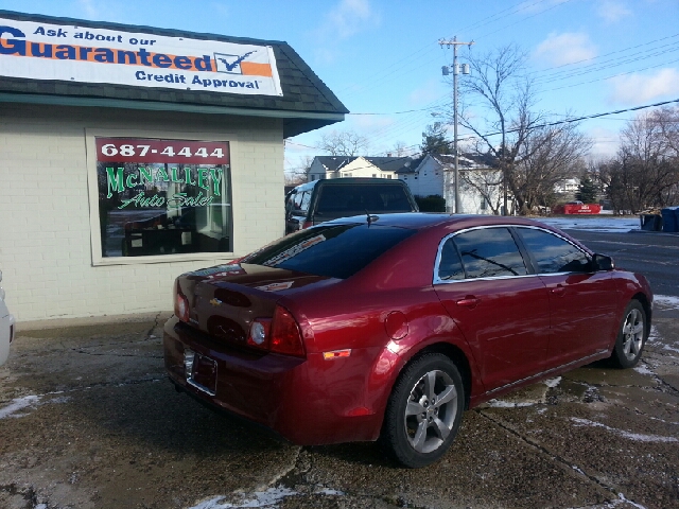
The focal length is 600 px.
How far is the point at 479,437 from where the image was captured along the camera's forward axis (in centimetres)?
415

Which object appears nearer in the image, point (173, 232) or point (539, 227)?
point (539, 227)

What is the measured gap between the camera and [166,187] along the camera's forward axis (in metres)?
8.19

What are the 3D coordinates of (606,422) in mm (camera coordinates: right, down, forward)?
(1967, 1239, 4395)

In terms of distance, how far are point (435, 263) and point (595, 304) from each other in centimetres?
189

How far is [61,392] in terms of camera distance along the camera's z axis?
504 cm

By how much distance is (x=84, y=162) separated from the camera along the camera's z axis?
7.66 metres

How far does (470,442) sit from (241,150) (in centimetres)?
570

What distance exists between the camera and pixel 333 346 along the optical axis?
10.7 feet

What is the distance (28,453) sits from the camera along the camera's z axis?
390cm

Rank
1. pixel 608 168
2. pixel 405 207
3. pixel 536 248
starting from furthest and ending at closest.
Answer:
pixel 608 168 → pixel 405 207 → pixel 536 248

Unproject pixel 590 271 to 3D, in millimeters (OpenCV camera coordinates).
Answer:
(2098, 146, 4984)

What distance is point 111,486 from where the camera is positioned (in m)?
3.47

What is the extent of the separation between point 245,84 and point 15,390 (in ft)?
15.4

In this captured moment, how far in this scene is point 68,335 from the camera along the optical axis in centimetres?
694

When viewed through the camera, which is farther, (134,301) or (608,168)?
(608,168)

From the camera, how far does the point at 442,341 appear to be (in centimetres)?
367

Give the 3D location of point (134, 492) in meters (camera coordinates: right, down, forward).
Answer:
(-1.17, 1.36, 3.40)

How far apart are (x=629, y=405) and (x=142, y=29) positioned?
23.5 feet

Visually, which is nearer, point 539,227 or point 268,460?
point 268,460

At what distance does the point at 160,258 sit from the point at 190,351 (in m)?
4.69

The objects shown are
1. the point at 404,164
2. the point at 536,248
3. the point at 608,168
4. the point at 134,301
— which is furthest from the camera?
the point at 404,164

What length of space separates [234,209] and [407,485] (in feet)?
18.9
